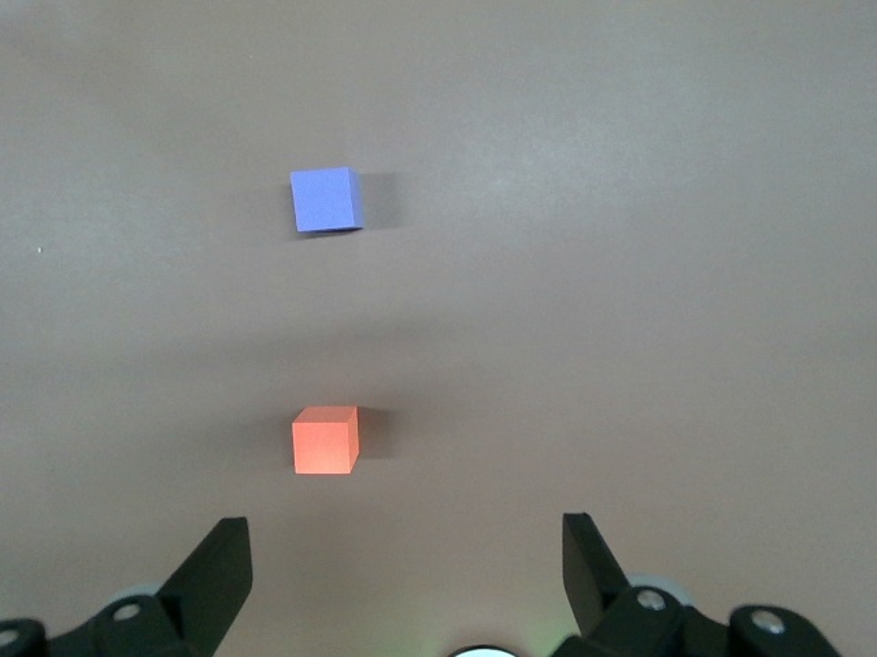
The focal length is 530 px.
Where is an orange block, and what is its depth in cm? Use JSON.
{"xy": [326, 440], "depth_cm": 58.3}
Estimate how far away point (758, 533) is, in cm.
65.2
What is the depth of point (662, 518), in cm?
65.2
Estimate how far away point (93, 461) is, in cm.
65.7
